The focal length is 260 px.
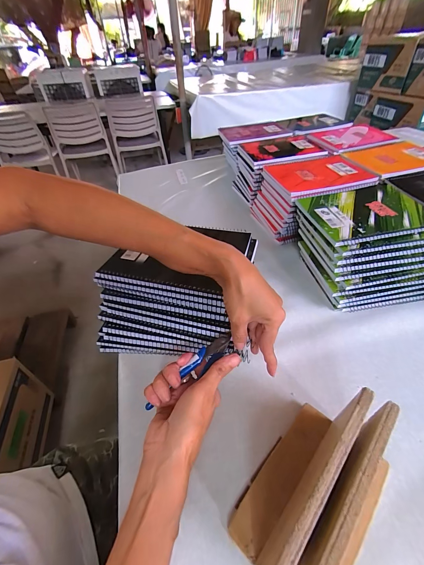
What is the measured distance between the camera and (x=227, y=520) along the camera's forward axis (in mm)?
252

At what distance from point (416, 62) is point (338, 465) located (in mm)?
2756

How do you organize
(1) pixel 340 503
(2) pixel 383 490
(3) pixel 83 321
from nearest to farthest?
(1) pixel 340 503 < (2) pixel 383 490 < (3) pixel 83 321

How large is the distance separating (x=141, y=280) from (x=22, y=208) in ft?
0.493

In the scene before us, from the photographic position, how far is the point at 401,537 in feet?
0.797

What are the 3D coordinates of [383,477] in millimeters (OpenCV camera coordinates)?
(179, 204, 268)

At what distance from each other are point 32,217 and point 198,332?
0.756 feet

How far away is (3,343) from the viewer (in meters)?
1.353

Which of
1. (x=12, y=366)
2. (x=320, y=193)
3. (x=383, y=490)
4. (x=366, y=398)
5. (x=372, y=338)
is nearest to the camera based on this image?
(x=366, y=398)

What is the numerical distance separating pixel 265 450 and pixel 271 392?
0.069 meters

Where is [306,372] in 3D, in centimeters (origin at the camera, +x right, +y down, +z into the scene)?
(13.4, 12.7, 36.5)

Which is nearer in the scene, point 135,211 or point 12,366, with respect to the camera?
point 135,211

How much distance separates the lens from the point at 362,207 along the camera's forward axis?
18.63 inches

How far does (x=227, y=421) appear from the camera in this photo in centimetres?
32.3

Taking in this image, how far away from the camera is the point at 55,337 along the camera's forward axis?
4.638ft

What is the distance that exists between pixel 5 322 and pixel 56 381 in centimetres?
48.6

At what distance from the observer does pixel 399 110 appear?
2086 millimetres

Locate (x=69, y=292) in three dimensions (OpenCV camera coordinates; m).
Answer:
(-0.963, 0.070, 1.734)

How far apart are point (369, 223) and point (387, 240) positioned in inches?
1.69

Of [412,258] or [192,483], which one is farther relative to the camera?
[412,258]

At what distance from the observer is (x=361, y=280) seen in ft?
1.349

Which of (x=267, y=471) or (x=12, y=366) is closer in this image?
(x=267, y=471)

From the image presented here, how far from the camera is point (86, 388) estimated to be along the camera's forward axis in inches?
49.61
